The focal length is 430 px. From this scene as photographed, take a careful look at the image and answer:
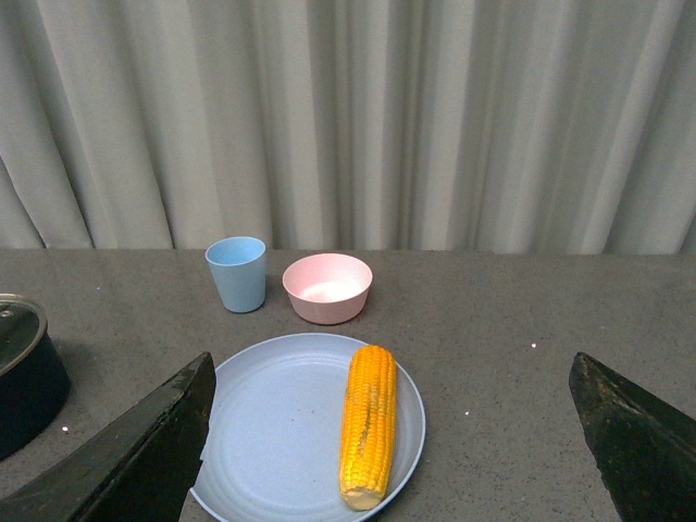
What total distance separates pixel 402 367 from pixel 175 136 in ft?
1.566

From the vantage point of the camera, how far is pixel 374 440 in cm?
36.0

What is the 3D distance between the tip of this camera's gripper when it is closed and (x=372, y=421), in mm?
295

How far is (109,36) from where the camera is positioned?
582 millimetres

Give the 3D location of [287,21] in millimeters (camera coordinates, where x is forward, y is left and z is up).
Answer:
(573, 81, 327)

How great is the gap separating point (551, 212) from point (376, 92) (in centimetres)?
35.9

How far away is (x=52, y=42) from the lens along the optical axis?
575 mm

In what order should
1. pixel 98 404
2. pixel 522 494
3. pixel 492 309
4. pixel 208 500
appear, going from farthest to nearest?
1. pixel 492 309
2. pixel 98 404
3. pixel 522 494
4. pixel 208 500

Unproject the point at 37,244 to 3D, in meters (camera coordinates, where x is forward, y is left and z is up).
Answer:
(0.764, 0.554, 0.040)

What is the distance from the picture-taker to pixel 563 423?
0.426 meters

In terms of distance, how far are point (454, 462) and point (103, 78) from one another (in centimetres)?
65.5

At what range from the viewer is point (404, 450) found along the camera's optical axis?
15.06 inches

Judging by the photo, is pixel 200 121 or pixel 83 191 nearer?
pixel 200 121

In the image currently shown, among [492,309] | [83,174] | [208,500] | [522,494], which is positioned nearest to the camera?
[208,500]

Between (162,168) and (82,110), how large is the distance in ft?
0.431

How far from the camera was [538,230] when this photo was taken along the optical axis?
73.9 centimetres

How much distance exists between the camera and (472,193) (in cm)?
72.0

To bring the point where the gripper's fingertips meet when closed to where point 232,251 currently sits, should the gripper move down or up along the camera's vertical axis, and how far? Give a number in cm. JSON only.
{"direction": "up", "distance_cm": 4.3}

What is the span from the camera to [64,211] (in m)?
0.721

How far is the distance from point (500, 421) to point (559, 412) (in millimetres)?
64

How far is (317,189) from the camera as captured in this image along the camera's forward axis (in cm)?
69.7

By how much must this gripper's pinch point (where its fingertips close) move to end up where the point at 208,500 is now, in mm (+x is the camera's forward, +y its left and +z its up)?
(239, 119, -163)

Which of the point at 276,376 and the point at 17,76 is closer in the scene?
the point at 276,376

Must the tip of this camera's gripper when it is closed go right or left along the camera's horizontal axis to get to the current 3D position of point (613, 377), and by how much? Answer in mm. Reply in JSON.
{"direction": "right", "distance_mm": 46}

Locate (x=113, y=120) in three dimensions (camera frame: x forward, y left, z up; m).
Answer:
(0.630, 0.345, 0.214)

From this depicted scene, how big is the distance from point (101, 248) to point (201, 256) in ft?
0.630

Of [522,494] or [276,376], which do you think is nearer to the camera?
[522,494]
